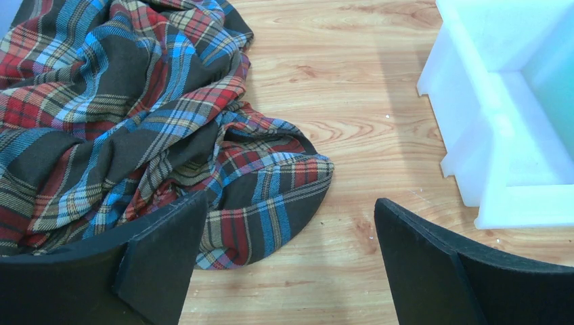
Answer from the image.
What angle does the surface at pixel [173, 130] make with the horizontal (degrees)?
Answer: 14 degrees
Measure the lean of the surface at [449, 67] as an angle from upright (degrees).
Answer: 4 degrees
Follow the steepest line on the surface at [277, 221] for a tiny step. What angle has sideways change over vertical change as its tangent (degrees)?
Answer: 69 degrees
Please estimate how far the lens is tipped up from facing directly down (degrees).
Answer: 31 degrees
